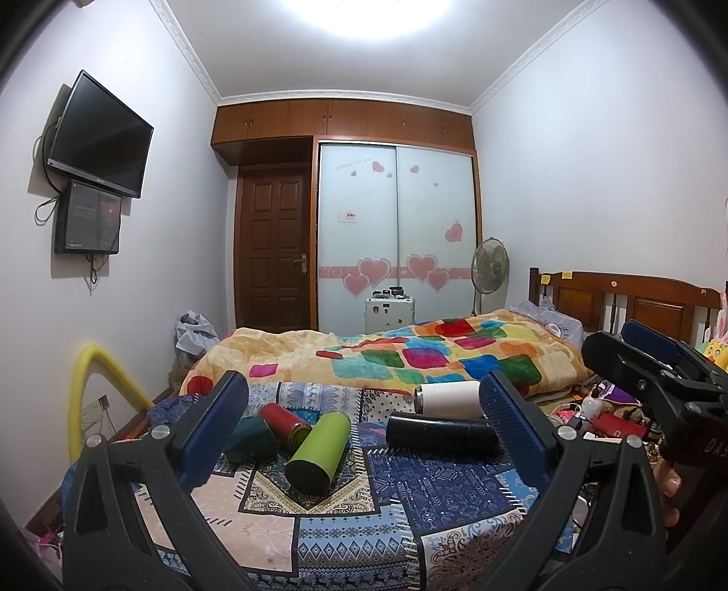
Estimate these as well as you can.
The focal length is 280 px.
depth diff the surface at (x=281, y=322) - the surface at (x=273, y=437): 2.52 m
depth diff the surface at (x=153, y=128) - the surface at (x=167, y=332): -0.49 m
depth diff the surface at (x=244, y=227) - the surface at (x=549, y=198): 1.32 m
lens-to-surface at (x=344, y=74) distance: 1.85 m
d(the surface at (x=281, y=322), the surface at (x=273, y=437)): 2.63 m
